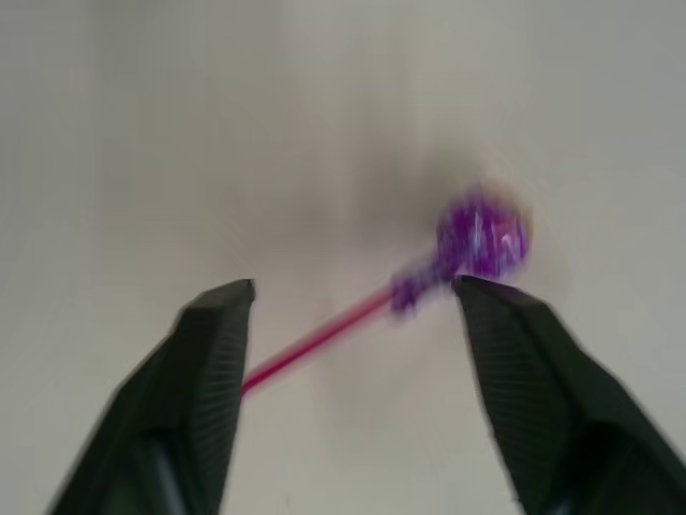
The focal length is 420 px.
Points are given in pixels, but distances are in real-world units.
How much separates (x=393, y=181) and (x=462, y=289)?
0.153 feet

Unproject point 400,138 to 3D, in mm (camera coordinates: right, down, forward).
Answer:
(20, -37, 134)

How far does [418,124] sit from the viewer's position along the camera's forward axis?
0.134 metres

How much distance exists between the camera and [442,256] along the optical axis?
0.121 m

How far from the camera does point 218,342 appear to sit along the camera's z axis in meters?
0.073

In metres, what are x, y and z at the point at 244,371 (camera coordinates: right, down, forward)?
(-0.020, 0.024, 0.089)

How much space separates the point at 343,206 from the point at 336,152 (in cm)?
1.7

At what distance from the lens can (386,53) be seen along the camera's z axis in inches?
5.31

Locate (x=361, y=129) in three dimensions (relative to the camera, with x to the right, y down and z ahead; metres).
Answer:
(0.007, -0.040, 0.133)

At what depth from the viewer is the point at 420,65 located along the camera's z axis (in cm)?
13.5

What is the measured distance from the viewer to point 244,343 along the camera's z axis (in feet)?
0.292

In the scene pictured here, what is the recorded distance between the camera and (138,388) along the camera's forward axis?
0.223 ft

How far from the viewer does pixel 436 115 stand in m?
0.135

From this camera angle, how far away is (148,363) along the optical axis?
7.2cm
